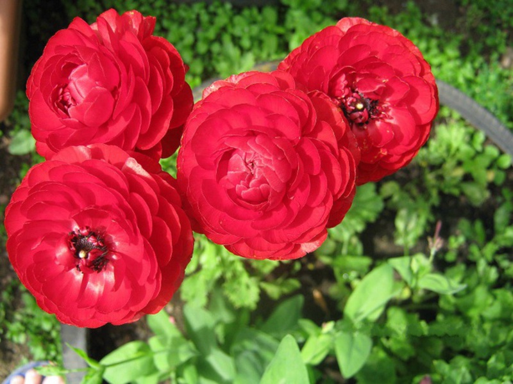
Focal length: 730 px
Give the depth of the red ranunculus flower at 99,236 relative to the camera.
12.6 in
How long is the dark flower core at 88,249?
0.8 in
What's the grasp width for the red flower bloom at 265,166?
3.2 in
